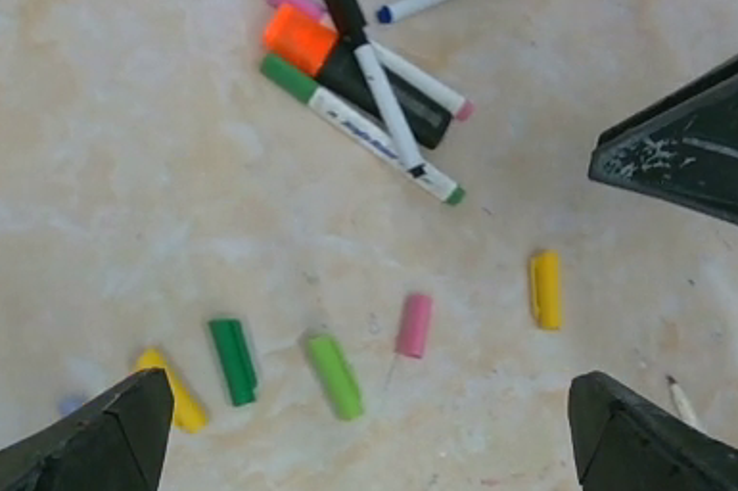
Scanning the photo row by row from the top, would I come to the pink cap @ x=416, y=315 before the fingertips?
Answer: Yes
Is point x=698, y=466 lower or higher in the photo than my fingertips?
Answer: Lower
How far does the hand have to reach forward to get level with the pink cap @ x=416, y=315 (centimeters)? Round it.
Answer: 15 cm
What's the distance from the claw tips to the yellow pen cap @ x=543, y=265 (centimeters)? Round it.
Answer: 27 cm
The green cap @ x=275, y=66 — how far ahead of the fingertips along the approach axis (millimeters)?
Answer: 247 mm
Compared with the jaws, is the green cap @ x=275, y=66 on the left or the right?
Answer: Left
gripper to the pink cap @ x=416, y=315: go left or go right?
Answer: Right
